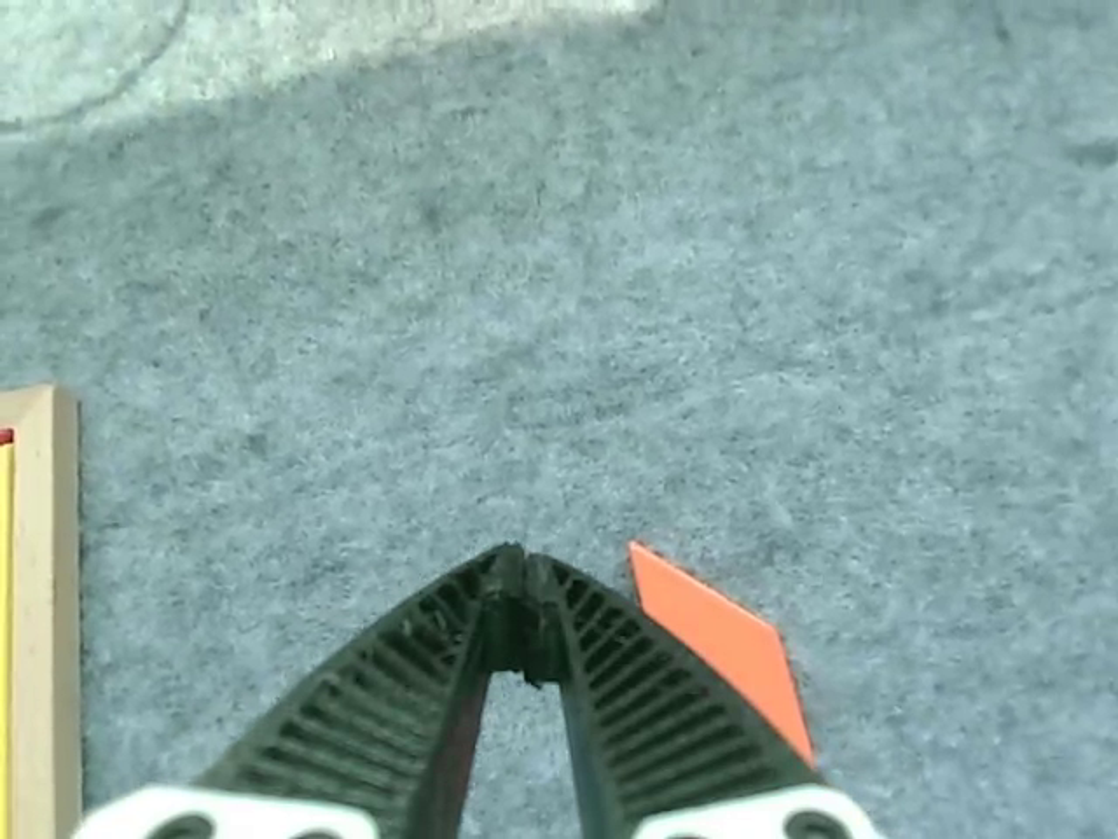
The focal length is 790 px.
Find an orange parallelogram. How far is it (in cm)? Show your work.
Pixel: (727, 637)
Opposite edges: (630, 546), (799, 703)
Span in pixels = sqrt((799 - 630)**2 + (703 - 546)**2) = 231 px
Actual span ~ 4.5 cm
Depth = focal length * actual span / span in pixels = 790 * 4.5 / 231 = 15.4 cm
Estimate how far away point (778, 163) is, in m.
0.196
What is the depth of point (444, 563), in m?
0.174
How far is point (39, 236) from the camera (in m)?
0.203
